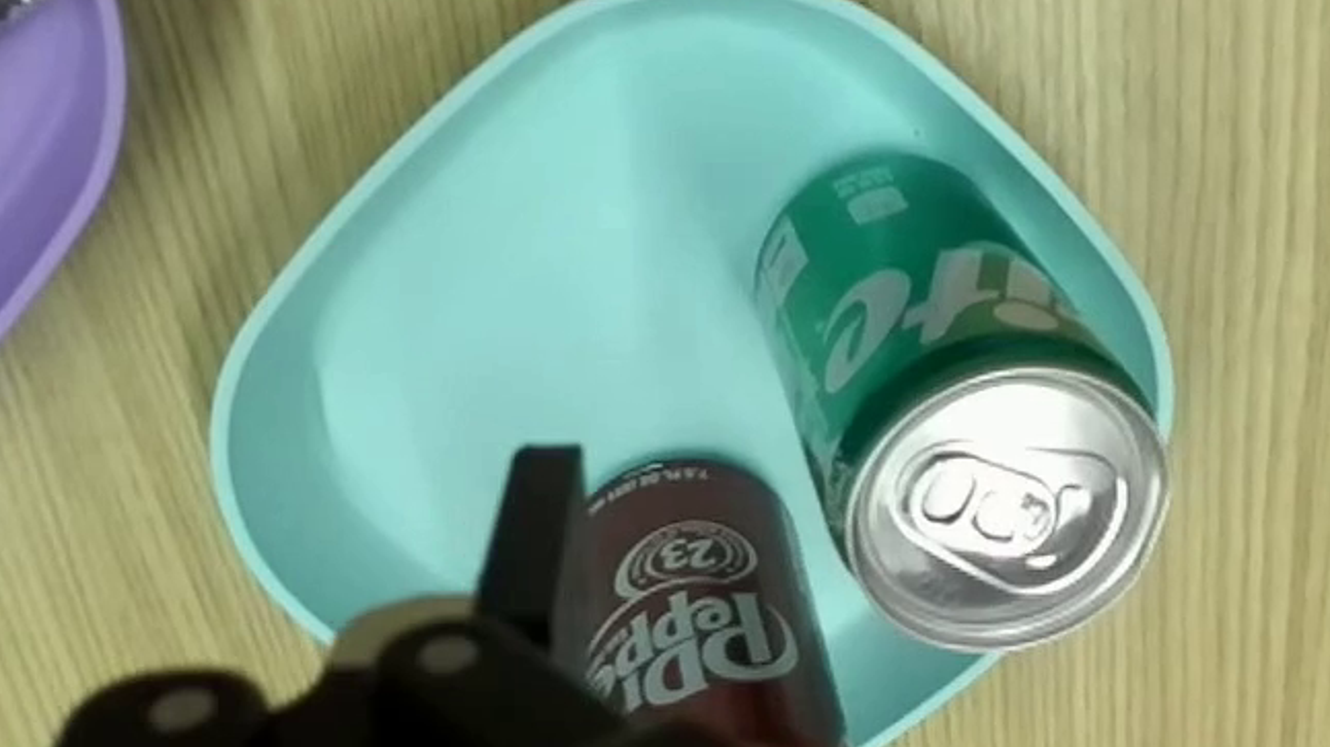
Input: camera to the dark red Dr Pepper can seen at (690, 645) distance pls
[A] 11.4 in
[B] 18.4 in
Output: [A] 11.4 in
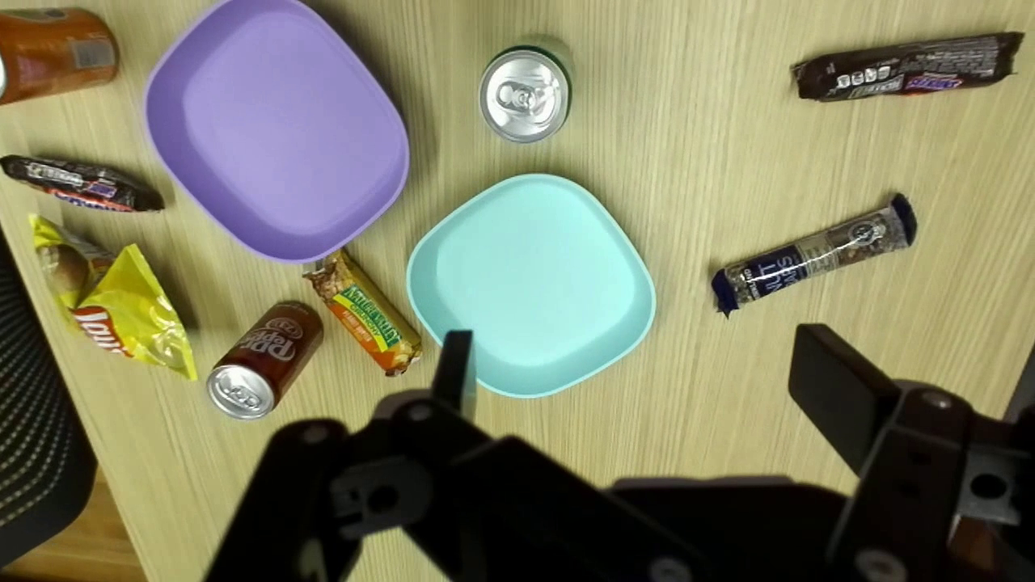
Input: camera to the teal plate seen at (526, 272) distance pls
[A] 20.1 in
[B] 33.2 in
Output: [A] 20.1 in
